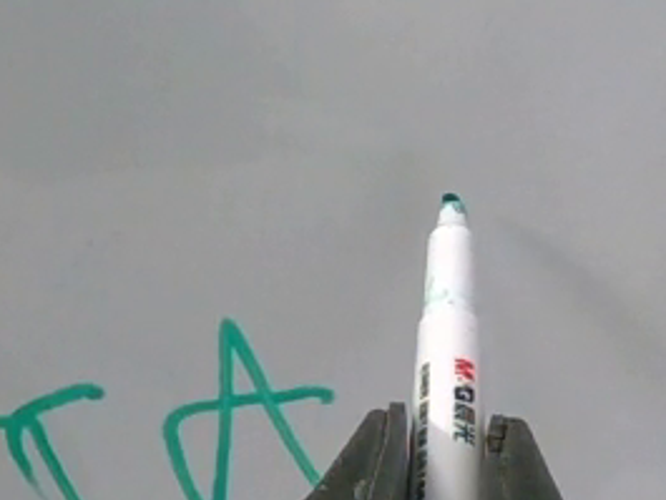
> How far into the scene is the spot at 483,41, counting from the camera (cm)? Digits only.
19.0
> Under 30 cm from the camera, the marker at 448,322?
yes
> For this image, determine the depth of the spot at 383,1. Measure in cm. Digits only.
18.2
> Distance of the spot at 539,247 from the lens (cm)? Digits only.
21.1
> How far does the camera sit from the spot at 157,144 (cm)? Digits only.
18.4
